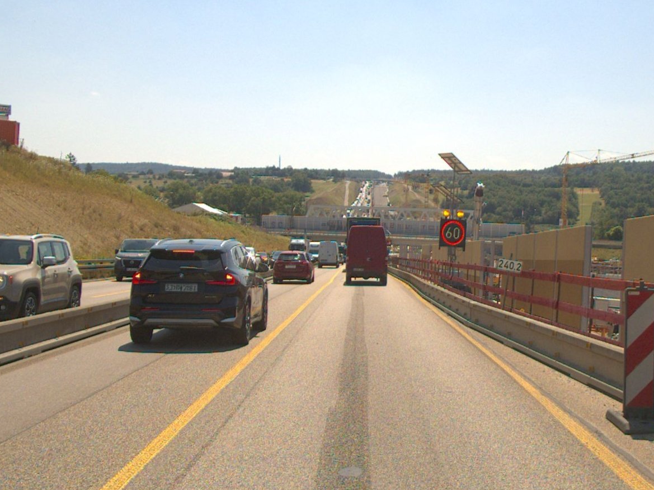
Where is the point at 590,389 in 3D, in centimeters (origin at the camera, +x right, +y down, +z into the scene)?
(300, 157, 1012)

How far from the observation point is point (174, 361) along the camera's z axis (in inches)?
483

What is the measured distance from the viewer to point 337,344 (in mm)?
14696

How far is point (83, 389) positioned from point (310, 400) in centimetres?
251

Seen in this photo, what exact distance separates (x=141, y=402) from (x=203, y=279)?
4.18 metres

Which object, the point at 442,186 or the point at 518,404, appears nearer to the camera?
the point at 518,404

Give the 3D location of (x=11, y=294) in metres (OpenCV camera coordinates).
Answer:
(-5.56, 0.83, 16.32)

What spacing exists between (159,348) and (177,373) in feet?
9.33

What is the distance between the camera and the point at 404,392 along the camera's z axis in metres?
9.82

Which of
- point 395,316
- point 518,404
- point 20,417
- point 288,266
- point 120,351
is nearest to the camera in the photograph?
point 20,417

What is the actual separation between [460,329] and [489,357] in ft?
15.8

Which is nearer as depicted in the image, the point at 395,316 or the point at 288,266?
the point at 395,316

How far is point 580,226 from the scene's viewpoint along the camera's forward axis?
111 feet

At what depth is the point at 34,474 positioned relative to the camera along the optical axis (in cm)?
614

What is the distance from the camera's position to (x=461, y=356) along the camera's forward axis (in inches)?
519

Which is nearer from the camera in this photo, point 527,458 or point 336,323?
point 527,458

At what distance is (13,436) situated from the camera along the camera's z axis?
7.50 meters

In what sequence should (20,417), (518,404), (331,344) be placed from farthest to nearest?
(331,344) > (518,404) > (20,417)

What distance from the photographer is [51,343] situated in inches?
527

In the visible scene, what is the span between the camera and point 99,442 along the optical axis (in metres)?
7.21

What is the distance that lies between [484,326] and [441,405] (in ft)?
27.5

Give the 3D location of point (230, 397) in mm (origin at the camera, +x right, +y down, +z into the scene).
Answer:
(-990, 1502, 9395)

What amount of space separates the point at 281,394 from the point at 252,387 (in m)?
0.45
